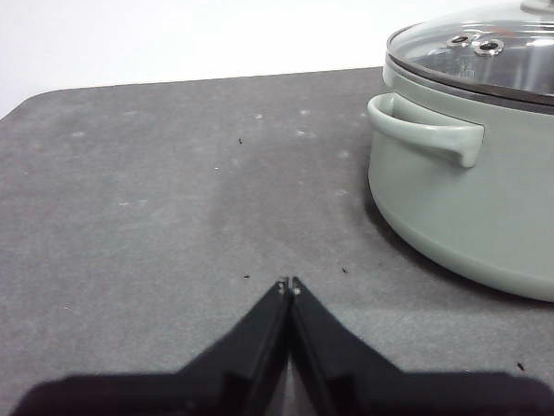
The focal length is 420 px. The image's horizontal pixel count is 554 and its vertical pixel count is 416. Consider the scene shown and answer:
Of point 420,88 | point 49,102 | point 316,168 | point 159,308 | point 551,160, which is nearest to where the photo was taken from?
point 551,160

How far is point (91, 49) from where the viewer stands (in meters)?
0.677

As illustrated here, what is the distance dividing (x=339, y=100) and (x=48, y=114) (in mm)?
419

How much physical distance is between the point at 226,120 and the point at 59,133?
21.3 cm

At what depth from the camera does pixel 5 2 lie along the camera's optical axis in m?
0.625

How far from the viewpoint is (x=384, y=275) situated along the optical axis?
11.88 inches

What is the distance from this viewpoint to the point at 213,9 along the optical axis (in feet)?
2.209

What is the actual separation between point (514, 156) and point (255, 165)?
28.0 centimetres

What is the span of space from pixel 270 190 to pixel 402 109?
174mm

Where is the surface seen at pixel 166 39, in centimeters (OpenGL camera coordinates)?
(-17.7, 27.0, -68.5)

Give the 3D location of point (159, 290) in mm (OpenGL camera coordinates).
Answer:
(-83, -58, -302)

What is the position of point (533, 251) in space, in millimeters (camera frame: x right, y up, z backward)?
(143, -24, -234)

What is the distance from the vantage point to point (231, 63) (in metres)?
0.724

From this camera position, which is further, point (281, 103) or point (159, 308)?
point (281, 103)

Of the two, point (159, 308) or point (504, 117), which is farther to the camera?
point (159, 308)

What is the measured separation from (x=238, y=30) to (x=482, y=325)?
1.969 ft

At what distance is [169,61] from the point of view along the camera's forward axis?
70.3 cm

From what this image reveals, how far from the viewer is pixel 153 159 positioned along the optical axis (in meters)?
0.476

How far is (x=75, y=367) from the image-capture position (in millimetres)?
253

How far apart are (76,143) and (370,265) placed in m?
0.396

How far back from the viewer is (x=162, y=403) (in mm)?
53

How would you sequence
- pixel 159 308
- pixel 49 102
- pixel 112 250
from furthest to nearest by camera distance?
pixel 49 102
pixel 112 250
pixel 159 308
